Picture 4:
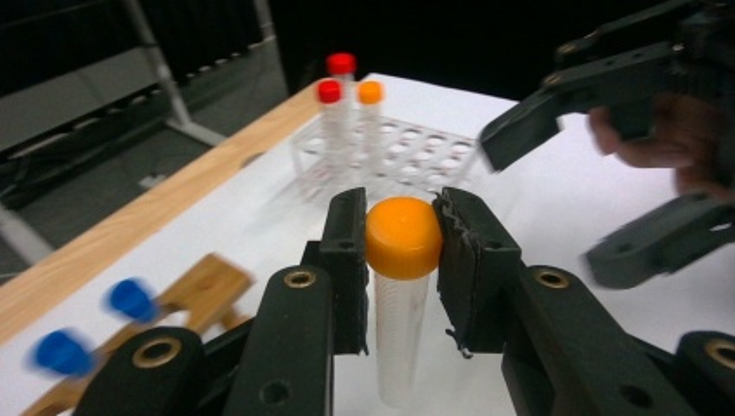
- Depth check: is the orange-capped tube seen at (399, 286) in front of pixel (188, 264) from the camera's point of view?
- Yes
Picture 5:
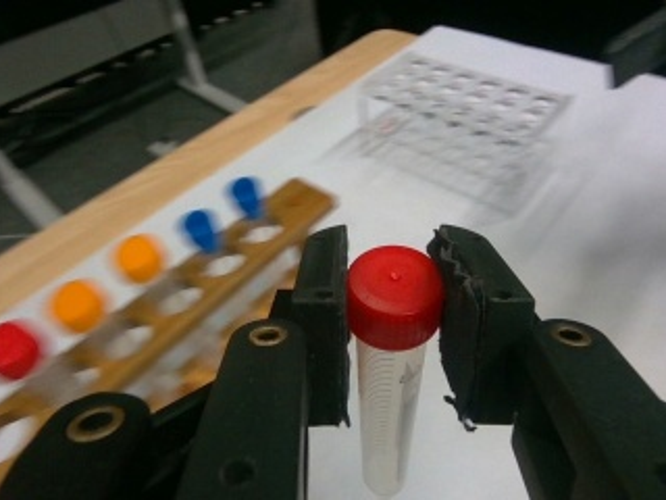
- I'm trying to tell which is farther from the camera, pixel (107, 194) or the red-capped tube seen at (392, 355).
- Pixel (107, 194)
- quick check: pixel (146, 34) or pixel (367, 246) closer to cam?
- Pixel (367, 246)
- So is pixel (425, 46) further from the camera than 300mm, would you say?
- Yes
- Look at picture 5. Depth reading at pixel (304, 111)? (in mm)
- Approx. 543mm
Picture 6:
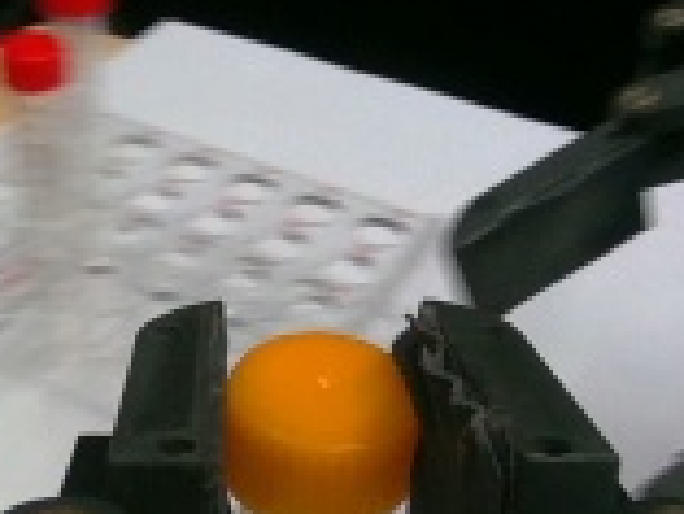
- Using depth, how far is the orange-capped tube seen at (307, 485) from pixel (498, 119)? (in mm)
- Approx. 458mm
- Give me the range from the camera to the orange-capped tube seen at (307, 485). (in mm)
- Approx. 84mm
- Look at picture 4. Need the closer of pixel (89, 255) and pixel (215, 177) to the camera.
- Pixel (89, 255)
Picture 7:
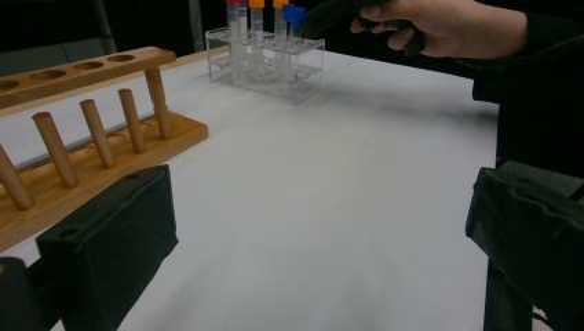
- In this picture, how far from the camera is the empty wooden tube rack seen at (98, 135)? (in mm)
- Approx. 231mm
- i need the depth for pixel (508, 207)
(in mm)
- Approx. 73mm
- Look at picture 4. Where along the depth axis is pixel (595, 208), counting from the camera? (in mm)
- Approx. 349mm
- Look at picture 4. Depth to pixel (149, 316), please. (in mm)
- Approx. 173mm
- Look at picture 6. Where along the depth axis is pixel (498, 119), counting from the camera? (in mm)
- Approx. 525mm
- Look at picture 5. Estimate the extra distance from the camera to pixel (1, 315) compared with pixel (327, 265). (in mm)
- Approx. 287mm
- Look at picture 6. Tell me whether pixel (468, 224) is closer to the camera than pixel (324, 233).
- Yes
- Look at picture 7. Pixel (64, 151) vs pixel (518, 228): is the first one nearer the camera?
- No
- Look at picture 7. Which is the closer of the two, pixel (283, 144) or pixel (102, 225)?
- Pixel (102, 225)
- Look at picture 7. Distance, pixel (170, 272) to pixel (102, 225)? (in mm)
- Approx. 145mm
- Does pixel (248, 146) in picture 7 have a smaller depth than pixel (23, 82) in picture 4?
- Yes
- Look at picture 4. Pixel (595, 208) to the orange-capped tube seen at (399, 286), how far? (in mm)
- Approx. 330mm
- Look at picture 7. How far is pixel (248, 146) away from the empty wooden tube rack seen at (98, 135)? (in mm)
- Approx. 136mm
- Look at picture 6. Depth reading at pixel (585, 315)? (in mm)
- Approx. 397mm
